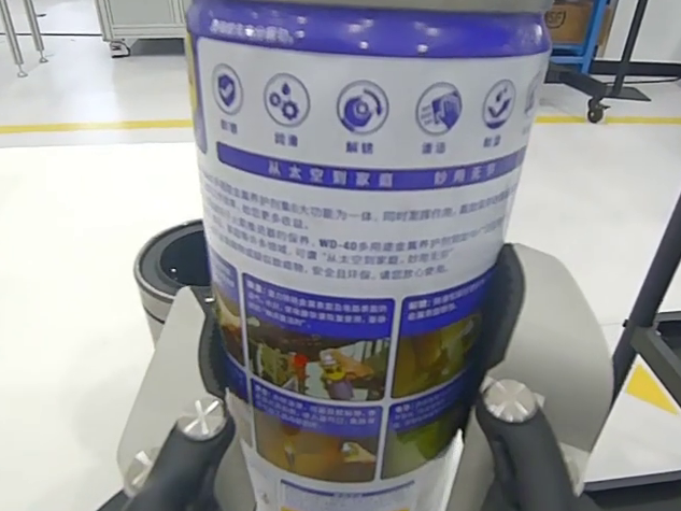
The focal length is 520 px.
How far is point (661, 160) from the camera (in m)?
1.929
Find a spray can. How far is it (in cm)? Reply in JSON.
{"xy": [365, 263], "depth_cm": 8.2}
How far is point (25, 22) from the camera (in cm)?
354.3
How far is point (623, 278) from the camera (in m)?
1.334
